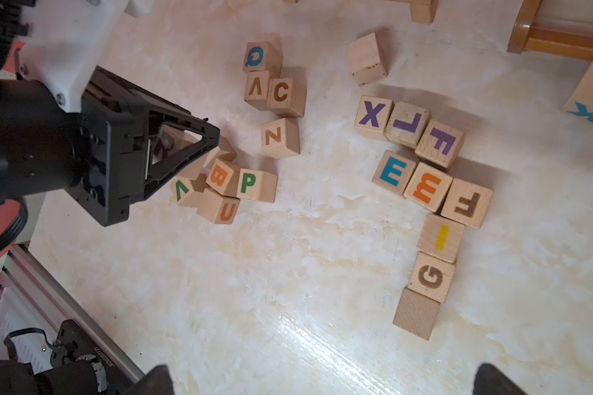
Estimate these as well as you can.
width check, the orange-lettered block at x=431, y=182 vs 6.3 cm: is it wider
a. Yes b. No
b. No
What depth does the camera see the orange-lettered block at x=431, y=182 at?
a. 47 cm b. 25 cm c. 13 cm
b. 25 cm
